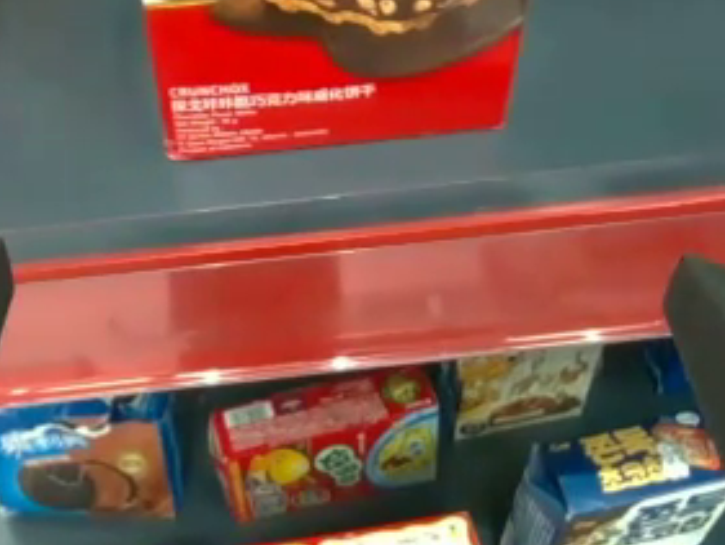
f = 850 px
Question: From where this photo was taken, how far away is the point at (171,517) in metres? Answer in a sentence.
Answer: The point at (171,517) sits about 0.537m away.

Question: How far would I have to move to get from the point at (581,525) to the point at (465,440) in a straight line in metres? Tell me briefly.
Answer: ~0.166m

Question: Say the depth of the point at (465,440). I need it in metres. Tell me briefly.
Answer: 0.587m from the camera.

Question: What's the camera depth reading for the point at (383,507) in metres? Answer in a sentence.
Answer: The point at (383,507) sits about 0.547m away.

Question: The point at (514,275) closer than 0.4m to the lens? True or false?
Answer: True.

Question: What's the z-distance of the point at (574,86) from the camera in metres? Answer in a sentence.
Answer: I'd estimate 0.247m.

